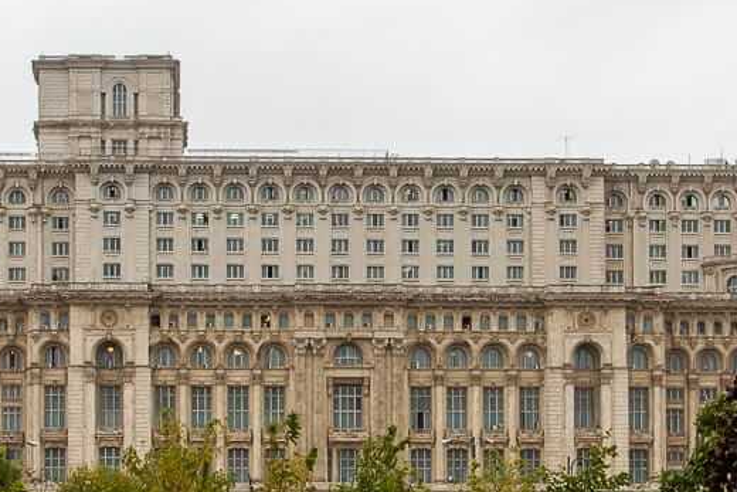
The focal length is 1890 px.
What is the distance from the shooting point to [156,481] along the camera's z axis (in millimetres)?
60990

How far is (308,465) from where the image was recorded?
76304mm

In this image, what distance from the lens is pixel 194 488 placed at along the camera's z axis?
60182 millimetres

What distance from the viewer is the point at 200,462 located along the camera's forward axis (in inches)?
2441

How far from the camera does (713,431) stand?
3584cm

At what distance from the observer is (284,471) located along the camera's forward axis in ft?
228
